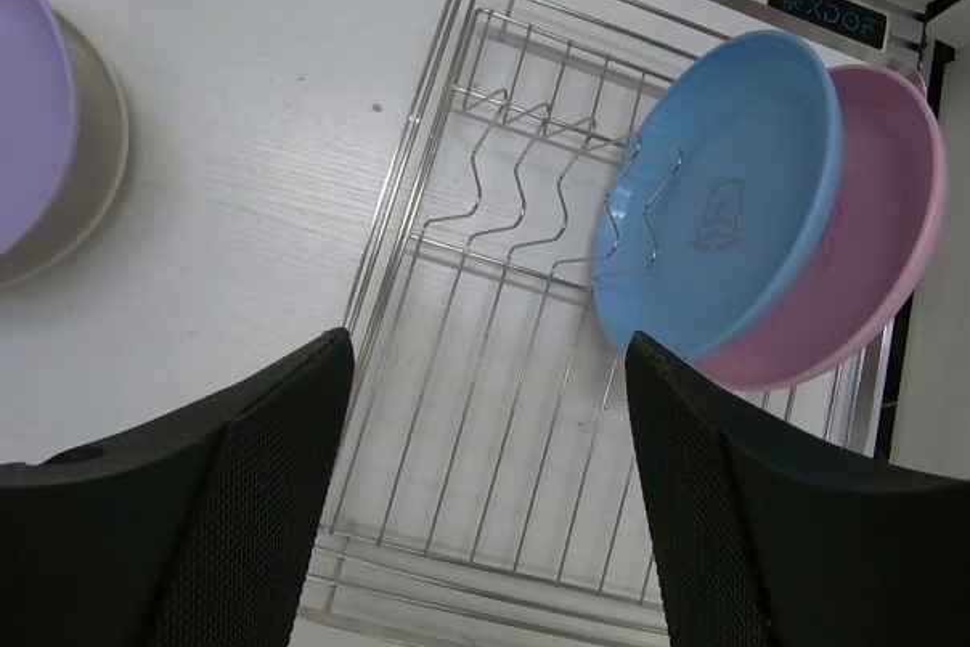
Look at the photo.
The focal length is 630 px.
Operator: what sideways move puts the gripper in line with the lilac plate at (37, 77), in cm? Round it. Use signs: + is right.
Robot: -28
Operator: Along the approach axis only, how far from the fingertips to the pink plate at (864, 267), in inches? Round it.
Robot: 5
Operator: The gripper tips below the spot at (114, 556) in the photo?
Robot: no
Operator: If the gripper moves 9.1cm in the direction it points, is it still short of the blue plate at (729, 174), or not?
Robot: yes
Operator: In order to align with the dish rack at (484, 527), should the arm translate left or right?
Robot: left
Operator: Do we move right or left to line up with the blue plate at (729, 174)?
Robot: right
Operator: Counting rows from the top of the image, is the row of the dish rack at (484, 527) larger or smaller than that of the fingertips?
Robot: larger
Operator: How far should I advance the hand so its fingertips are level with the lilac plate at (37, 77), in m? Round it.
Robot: 0.24
